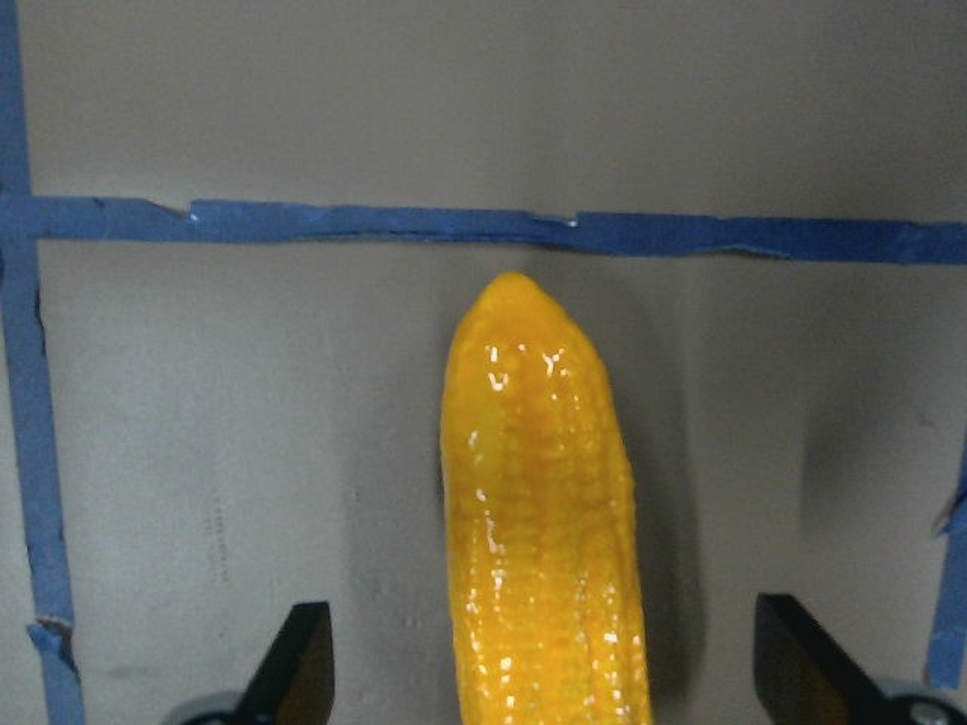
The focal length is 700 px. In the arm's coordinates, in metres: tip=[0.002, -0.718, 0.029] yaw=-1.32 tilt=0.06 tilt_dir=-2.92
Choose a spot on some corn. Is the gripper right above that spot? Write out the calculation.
Corn: at (546, 589)
Spot straight below the gripper: (539, 620)
Error right in the picture ≈ -0.001 m
Error up in the picture ≈ 0.018 m
Picture right, in the arm's axes = (cos(yaw), sin(yaw)) = (cos(-1.32), sin(-1.32)) = (0.248, -0.969)
Picture up, in the arm's axes = (-sin(yaw), cos(yaw)) = (0.969, 0.248)
Move = error right × picture right + error up × picture up = -0.001 × (0.248, -0.969) + 0.018 × (0.969, 0.248) = (0.017, 0.005) m
Target = tip + move = (0.002, -0.718) + (0.017, 0.005) = (0.019, -0.713) m
Distance to move = √(0.017² + 0.005²) = 0.018 m
Lined up (within 0.02 m)? 0.018 < 0.02, so yes
